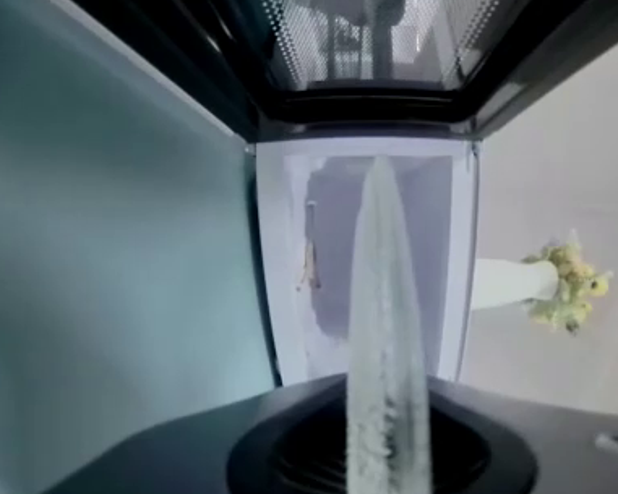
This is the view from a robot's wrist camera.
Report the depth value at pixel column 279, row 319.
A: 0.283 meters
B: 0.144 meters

A

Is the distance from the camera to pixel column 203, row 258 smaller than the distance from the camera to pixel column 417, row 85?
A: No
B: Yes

A

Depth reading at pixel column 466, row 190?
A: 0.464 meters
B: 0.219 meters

B

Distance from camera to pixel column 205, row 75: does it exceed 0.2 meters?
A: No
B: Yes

A

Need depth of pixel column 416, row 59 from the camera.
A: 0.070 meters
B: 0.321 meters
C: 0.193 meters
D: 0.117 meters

D

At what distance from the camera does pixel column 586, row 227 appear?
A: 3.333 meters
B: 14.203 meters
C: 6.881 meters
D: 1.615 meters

D

